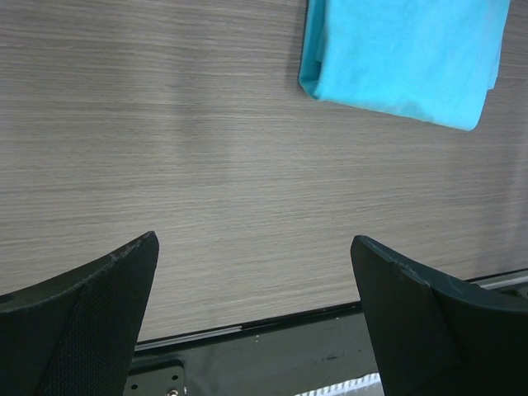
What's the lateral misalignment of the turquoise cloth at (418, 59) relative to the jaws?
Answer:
0.159 metres right
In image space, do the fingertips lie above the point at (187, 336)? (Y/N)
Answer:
Y
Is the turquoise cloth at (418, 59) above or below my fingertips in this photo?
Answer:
above
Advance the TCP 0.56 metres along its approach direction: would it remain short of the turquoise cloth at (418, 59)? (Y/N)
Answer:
N
